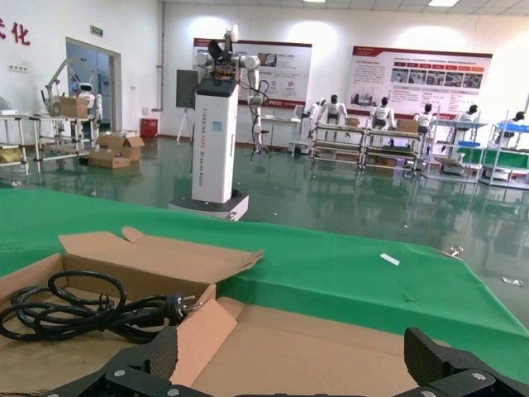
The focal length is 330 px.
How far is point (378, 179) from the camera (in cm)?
515.6
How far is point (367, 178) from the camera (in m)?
5.225
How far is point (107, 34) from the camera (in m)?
5.696
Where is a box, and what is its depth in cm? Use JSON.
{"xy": [405, 126], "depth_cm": 570.3}
